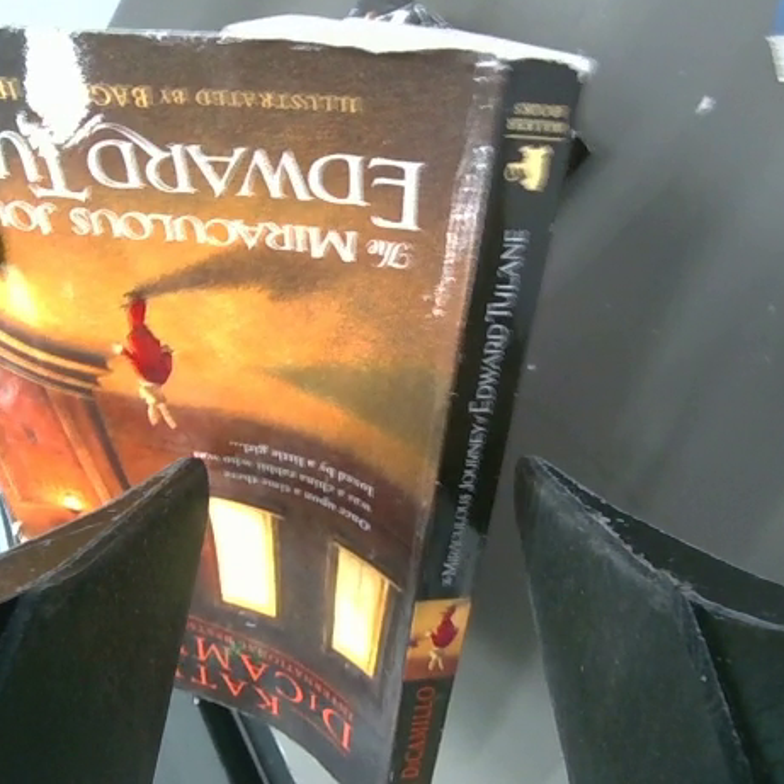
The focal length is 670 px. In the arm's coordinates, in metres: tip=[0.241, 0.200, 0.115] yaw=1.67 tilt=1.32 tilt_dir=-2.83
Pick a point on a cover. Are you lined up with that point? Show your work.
Cover: pixel (238, 213)
Spot straight below the gripper: (360, 471)
Gap right in the image ≈ 0.018 m, after correcting for the viewing angle (in raw pixels, the point is left of the landing spot)
Gap up in the image ≈ 0.031 m
Image right, in the arm's axes = (cos(yaw), sin(yaw)) = (cos(1.67), sin(1.67)) = (-0.099, 0.995)
Image up, in the arm's axes = (-sin(yaw), cos(yaw)) = (-0.995, -0.099)
Move = gap right · image right + gap up · image up = 0.018 · (-0.099, 0.995) + 0.031 · (-0.995, -0.099) = (-0.033, 0.015) m
New position = tip + move = (0.241, 0.200) + (-0.033, 0.015) = (0.208, 0.215) m
Distance to move = √((-0.033)² + 0.015²) = 0.036 m
Lined up (within 0.02 m)? 0.036 ≥ 0.02, so no
